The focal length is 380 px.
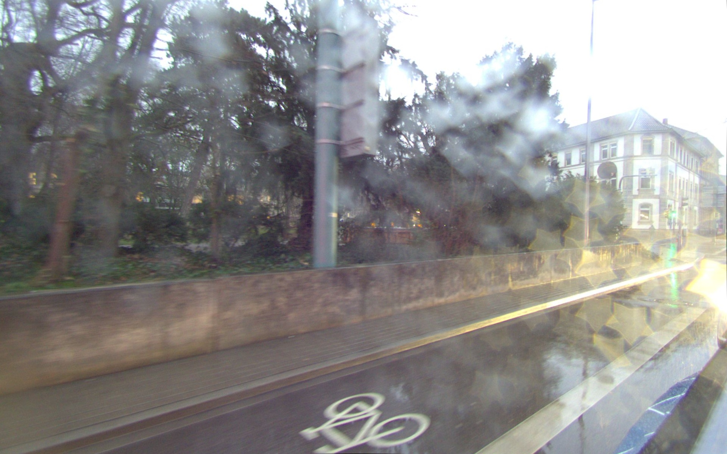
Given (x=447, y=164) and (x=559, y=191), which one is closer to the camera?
(x=447, y=164)

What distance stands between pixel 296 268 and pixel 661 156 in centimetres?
5135

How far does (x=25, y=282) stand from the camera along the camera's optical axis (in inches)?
182

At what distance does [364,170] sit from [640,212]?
146ft

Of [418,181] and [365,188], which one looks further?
[365,188]

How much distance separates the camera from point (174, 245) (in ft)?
45.9

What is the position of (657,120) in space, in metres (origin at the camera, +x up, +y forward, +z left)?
(11.64, 44.38, -35.26)

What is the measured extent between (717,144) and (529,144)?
246ft

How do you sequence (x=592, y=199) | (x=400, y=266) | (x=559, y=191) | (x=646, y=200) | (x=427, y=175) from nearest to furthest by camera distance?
(x=400, y=266) < (x=427, y=175) < (x=592, y=199) < (x=559, y=191) < (x=646, y=200)

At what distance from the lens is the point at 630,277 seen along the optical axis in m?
10.8

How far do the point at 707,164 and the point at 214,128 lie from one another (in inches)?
3131

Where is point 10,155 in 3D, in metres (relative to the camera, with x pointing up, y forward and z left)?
(1.29, 7.50, 6.95)

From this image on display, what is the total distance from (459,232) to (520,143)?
378 cm

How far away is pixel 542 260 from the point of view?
29.9ft

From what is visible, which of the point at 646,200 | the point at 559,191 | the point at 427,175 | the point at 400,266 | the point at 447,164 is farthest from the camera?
the point at 646,200

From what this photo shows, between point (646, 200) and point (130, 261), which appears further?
point (646, 200)

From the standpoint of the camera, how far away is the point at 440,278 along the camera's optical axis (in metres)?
6.54

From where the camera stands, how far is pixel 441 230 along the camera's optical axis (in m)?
9.49

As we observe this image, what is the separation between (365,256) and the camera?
11.9m

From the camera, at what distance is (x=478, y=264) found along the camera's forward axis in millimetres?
7309

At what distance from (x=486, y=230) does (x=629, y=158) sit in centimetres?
4445

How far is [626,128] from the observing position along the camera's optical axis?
4483 centimetres

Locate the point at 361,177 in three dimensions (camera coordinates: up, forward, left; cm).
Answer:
(145, 1248, -8)
